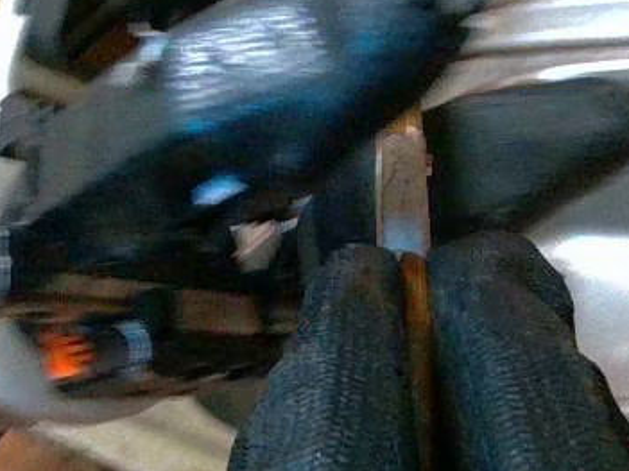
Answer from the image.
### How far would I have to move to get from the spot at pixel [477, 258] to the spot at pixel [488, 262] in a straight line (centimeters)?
0.2 cm

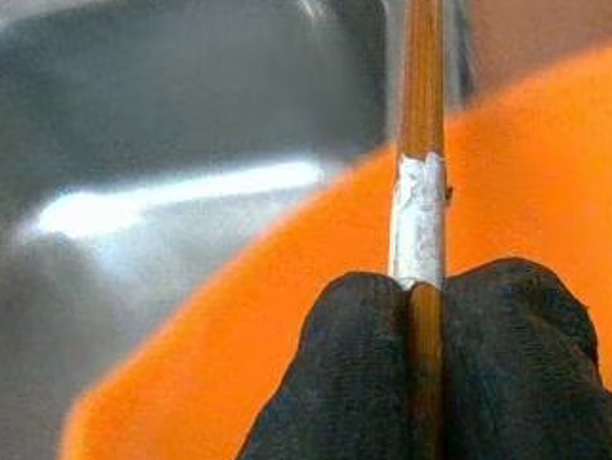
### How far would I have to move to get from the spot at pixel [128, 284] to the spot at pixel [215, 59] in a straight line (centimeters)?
15.2 cm

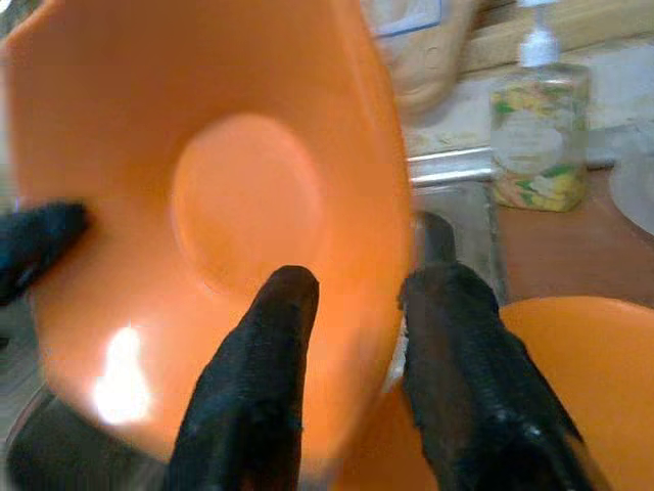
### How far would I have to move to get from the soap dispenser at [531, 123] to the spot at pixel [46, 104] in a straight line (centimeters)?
35.4 cm

